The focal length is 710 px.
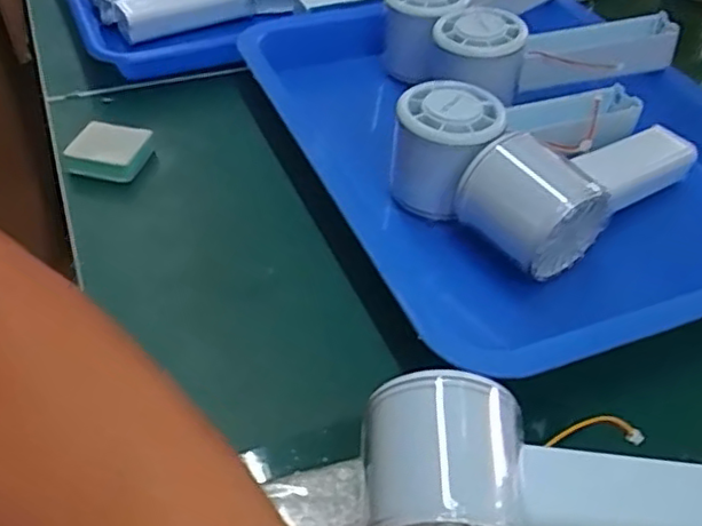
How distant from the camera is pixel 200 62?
1.661ft

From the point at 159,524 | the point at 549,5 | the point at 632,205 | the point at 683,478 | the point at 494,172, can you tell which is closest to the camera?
the point at 159,524

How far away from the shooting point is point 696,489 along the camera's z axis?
0.260 metres

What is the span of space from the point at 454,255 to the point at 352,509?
164mm

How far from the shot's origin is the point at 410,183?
15.49 inches

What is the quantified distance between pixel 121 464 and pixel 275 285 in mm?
173

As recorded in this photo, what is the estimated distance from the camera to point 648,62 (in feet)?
1.539

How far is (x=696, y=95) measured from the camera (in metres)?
0.461

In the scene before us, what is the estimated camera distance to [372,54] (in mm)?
515

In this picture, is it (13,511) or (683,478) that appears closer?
(13,511)

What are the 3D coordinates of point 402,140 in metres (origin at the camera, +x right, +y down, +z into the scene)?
(0.027, -0.065, 0.376)

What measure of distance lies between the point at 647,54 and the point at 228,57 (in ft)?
0.920

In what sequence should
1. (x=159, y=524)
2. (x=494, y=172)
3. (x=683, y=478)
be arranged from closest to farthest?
(x=159, y=524) → (x=683, y=478) → (x=494, y=172)

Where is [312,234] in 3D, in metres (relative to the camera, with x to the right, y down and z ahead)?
(-0.022, -0.016, 0.395)

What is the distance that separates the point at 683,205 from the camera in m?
0.417

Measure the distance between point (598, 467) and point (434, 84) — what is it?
22.3 centimetres

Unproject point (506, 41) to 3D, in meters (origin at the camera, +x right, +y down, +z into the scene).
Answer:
(0.094, -0.134, 0.433)

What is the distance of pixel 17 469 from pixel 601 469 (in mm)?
197

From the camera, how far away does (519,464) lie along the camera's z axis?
0.256 metres

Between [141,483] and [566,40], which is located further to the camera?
[566,40]

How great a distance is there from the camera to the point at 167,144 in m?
0.451

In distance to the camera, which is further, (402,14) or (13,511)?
(402,14)

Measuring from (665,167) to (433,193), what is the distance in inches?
5.63
